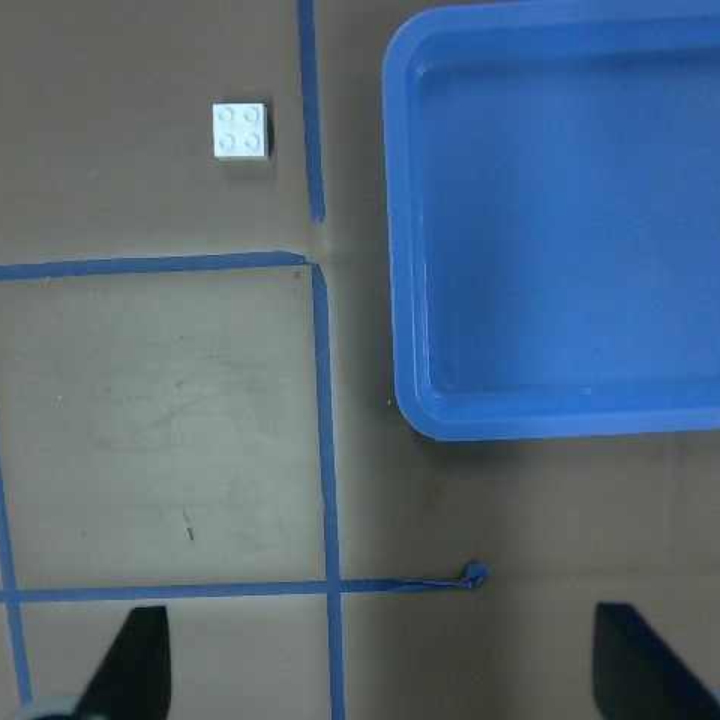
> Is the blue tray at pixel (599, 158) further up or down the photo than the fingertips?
up
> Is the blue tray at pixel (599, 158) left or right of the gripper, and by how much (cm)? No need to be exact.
right 16 centimeters
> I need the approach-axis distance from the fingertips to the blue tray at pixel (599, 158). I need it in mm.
312 millimeters
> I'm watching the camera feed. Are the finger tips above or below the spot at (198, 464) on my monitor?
below
